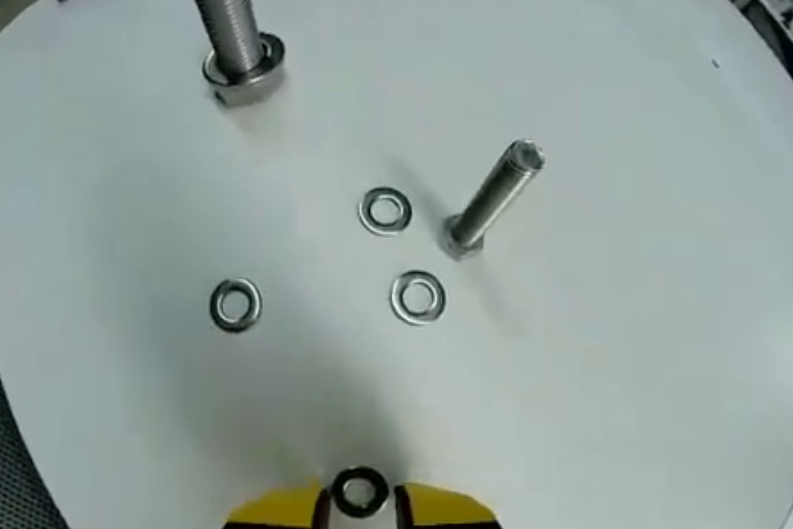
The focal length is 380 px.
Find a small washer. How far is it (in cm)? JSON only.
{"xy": [232, 286], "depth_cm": 13.2}
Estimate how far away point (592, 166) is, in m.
0.139
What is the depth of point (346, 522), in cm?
12.0
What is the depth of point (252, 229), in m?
0.136
